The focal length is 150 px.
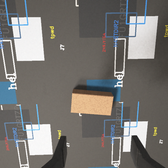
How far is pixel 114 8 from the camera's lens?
22.9 centimetres

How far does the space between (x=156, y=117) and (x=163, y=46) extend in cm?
12.7

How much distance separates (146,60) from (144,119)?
4.29 inches

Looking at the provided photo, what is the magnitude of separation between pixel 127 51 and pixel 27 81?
174mm

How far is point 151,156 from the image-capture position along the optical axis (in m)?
0.30

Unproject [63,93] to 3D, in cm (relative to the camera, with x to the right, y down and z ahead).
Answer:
(-3.5, 1.6, 26.3)

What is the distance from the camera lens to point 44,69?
0.25 metres

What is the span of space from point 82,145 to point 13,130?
0.433ft

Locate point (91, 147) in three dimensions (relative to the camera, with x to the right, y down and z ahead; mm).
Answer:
(14, 123, 292)

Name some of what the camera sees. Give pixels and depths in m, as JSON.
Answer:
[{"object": "box", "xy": [91, 102], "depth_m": 0.243}]

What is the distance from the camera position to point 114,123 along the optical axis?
0.916 feet

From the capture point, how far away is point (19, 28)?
236mm

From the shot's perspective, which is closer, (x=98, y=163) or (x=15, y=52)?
(x=15, y=52)

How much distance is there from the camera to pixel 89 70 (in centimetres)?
25.3

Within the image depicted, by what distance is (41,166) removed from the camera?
30.3 cm

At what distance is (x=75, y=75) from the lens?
0.26 meters
